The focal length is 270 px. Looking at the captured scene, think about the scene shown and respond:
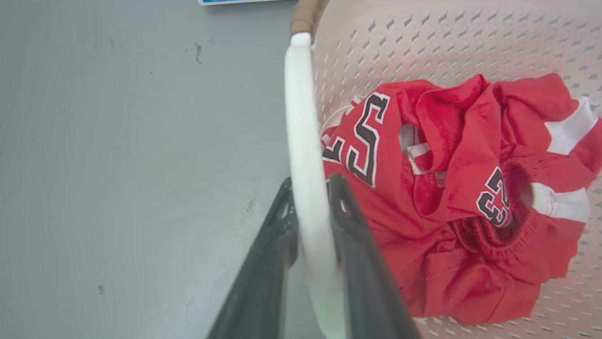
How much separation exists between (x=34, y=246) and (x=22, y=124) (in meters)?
0.21

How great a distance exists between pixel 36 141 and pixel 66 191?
0.11m

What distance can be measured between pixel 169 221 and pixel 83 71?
0.32 meters

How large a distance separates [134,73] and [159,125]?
11.3cm

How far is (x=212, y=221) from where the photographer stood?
0.45 m

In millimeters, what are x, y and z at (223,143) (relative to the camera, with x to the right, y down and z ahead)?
(-132, -45, 479)

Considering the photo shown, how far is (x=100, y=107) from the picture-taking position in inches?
19.55

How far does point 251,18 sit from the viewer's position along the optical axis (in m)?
0.52

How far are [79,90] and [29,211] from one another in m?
0.22

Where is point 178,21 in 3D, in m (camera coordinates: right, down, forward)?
(-0.230, -0.280, 0.522)

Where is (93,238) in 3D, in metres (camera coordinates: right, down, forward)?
(-0.334, 0.111, 0.456)

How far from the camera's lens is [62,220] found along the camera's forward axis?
46.3cm

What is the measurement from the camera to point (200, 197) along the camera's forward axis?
461mm

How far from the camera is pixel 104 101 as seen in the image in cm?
49.8

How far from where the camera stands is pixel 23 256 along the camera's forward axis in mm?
455

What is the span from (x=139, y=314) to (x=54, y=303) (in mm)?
143

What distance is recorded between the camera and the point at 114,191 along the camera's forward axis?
469mm

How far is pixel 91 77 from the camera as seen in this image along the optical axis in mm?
506
